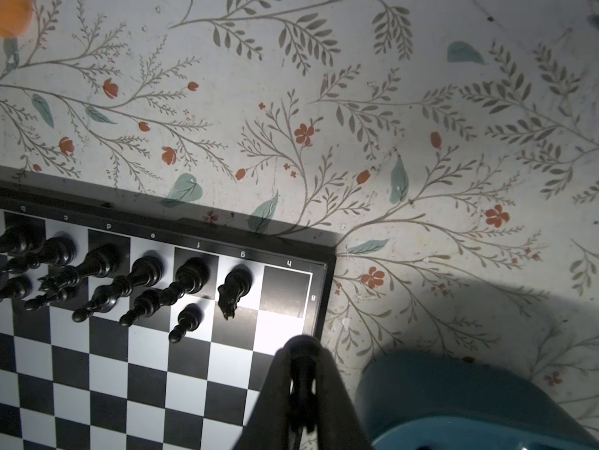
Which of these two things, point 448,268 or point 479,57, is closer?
point 479,57

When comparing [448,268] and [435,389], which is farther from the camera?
[448,268]

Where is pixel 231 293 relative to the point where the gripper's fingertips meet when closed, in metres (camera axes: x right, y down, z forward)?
(-0.042, -0.010, 0.058)

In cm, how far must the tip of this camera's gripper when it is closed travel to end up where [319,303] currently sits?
7.9

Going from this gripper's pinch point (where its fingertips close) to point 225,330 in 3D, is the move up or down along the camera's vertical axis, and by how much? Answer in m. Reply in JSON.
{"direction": "down", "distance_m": 0.022}

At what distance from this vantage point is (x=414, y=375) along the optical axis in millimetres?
159

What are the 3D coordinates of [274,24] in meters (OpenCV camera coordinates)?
(-0.015, -0.117, 0.155)

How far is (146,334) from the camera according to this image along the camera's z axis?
192 mm

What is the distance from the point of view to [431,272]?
17.8cm

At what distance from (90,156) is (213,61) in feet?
0.364

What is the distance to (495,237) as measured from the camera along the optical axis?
16.8 cm

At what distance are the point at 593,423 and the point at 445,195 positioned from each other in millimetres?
203

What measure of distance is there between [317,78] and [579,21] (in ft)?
0.498

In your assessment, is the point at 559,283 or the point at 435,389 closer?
the point at 435,389

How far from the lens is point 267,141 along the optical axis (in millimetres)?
170

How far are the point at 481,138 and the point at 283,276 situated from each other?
0.500ft

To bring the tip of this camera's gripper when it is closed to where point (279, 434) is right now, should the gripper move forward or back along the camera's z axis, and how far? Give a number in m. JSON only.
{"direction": "back", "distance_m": 0.036}

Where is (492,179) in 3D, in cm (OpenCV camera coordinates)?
(12.6, -2.8, 16.1)

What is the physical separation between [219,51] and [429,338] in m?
0.237

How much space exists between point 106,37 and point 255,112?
0.108 metres

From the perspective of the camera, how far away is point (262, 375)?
0.190 m

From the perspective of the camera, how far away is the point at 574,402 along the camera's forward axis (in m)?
0.187

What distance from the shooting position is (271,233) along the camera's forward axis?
183mm

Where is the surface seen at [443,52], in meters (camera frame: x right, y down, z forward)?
(0.087, -0.098, 0.148)

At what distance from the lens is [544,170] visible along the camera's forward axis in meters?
0.156
